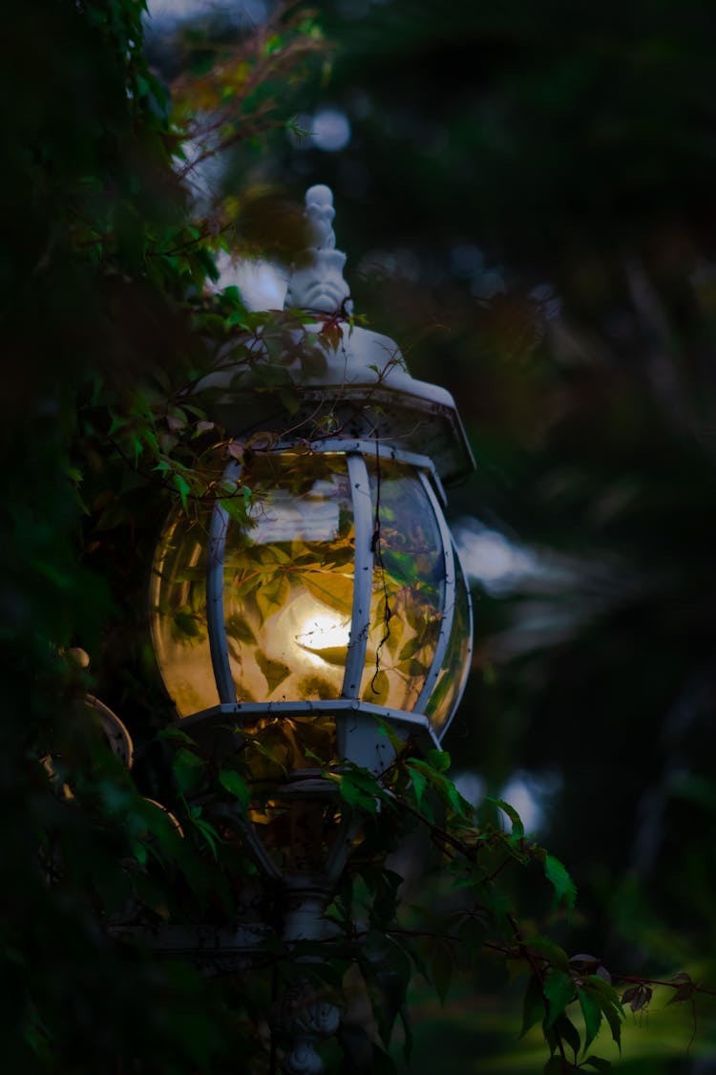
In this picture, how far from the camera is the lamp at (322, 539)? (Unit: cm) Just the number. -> 120.5
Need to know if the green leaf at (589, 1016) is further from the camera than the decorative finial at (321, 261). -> no
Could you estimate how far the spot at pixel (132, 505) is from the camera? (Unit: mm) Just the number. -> 1303
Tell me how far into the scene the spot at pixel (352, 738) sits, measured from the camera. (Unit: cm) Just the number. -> 118.4
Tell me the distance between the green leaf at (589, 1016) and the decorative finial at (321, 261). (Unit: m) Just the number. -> 0.529
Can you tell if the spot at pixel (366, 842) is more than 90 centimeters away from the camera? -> yes
